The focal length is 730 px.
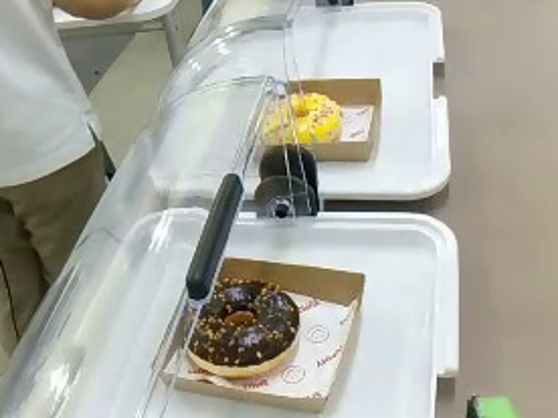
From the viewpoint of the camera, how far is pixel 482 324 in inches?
22.57

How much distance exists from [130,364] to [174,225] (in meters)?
0.093

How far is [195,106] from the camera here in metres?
0.534

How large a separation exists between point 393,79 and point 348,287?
0.373 meters

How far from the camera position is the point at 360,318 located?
58.3cm

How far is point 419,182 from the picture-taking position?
0.685 metres

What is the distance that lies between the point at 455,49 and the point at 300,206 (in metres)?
0.427

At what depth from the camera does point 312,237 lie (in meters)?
0.654

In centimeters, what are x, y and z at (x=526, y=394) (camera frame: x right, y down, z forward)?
(18.6, 13.6, 51.4)

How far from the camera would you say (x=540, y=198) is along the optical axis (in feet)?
2.258

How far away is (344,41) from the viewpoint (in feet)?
3.206

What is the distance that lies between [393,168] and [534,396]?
0.299 meters

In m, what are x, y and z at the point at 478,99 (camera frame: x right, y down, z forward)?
(0.237, -0.128, 0.843)

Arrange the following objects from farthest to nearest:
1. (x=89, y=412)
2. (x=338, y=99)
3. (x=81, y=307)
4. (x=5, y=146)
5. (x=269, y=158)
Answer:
1. (x=5, y=146)
2. (x=338, y=99)
3. (x=269, y=158)
4. (x=81, y=307)
5. (x=89, y=412)

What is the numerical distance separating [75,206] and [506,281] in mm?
715

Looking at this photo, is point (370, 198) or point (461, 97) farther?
point (461, 97)

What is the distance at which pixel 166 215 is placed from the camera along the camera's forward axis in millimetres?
420

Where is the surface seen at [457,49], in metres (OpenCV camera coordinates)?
(0.241, -0.211, 0.945)

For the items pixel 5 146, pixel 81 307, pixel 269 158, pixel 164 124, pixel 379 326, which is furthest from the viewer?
pixel 5 146

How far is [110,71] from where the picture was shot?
276.9 centimetres

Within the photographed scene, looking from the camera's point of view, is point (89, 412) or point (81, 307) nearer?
point (89, 412)

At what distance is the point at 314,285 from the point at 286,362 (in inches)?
3.10

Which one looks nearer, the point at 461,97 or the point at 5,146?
the point at 461,97
